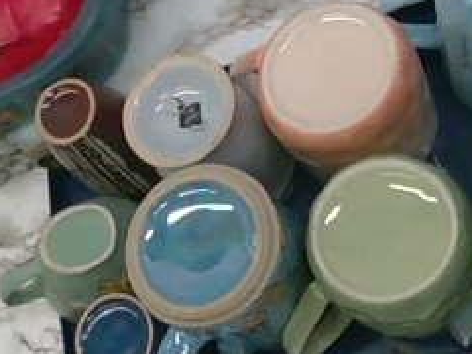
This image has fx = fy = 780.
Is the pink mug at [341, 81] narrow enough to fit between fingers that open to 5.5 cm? No.
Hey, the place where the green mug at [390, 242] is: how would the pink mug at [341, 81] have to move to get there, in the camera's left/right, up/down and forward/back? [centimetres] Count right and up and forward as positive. (1.8, -8.3, -2.5)
